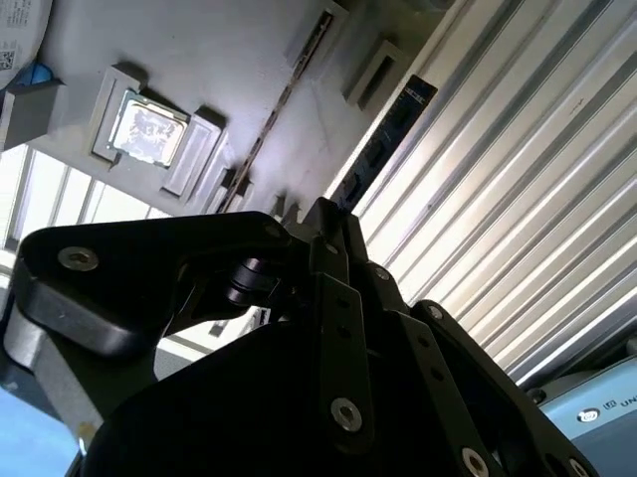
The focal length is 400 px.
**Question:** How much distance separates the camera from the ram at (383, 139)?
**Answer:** Somewhere near 13.8 centimetres.

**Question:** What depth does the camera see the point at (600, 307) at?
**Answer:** Roughly 30.6 centimetres.

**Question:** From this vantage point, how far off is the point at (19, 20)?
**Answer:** It's about 17.4 centimetres away.

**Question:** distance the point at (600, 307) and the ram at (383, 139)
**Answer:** Best guess: 27.6 centimetres.

